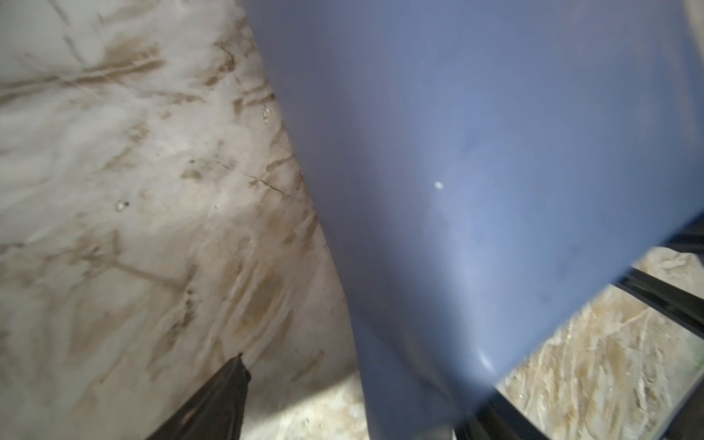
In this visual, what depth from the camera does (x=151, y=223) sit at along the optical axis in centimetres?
9.4

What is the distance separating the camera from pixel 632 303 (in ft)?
0.72

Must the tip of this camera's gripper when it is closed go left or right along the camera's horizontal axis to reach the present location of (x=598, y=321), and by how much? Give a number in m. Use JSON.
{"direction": "right", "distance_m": 0.206}

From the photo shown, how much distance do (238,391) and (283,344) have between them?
2.5 centimetres

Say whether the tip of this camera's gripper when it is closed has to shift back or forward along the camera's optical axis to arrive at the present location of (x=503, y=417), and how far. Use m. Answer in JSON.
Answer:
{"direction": "back", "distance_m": 0.033}

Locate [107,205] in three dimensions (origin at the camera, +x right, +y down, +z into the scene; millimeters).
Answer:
(-87, -9, 89)

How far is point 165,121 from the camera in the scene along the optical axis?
9.6 cm

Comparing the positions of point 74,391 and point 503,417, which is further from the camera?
point 74,391

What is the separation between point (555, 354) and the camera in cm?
17.9

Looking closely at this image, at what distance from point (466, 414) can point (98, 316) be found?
12.6 cm

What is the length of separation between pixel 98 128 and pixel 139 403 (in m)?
0.10

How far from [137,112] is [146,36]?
0.03 m

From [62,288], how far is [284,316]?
7.6 centimetres

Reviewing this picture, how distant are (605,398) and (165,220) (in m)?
0.33

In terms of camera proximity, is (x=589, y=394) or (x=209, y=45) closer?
(x=209, y=45)

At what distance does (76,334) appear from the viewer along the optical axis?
0.09 metres

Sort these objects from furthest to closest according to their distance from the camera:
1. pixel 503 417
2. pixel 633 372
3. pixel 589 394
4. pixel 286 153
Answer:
pixel 633 372
pixel 589 394
pixel 286 153
pixel 503 417

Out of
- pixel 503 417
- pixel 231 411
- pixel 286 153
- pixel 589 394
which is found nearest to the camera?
pixel 503 417

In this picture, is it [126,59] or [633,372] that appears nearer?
[126,59]

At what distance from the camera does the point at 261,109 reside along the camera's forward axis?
10.9cm

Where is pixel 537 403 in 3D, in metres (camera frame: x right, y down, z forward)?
(0.133, 0.111, 0.171)

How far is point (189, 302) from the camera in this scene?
3.83 inches

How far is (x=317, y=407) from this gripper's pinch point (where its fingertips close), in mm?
35

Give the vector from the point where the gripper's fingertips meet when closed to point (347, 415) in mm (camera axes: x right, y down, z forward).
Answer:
(1, 32, 26)

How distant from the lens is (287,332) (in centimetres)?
11.1

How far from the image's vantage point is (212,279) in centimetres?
10.0

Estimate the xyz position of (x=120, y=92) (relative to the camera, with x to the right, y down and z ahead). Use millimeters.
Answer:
(-84, -48, 91)
